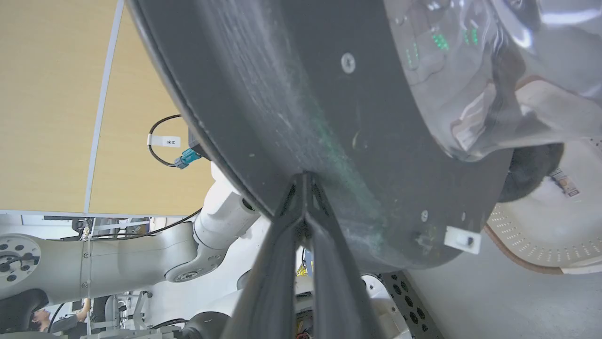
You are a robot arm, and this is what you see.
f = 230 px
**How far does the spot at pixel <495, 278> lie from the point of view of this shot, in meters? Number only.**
0.461

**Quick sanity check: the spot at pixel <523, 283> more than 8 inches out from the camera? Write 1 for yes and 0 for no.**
1

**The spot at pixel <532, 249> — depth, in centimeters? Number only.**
41.4

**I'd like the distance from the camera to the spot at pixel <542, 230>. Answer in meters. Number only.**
0.419

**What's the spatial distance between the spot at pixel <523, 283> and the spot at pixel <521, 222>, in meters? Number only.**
0.122

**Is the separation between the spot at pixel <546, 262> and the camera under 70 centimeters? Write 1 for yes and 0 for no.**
1

